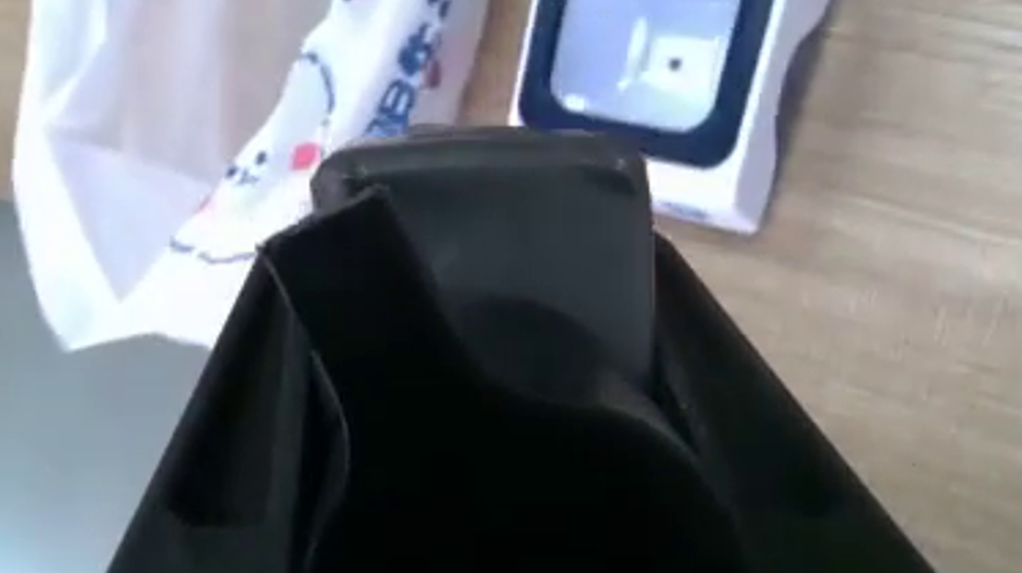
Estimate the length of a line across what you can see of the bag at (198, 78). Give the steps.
True span ≈ 20.5 cm
Edge pixels: (26, 78), (464, 78)
Apparent span = 464 − 26 = 438 px
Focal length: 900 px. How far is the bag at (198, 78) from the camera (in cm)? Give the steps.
Distance from the camera = focal length × true span ÷ apparent span = 900 × 20.5 ÷ 438 = 42.1 cm
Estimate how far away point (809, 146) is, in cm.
34.3
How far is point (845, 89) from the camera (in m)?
0.338
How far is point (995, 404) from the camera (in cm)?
30.6
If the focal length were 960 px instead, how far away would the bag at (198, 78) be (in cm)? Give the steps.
Distance from the camera = focal length × true span ÷ apparent span = 960 × 20.5 ÷ 438 = 44.9 cm
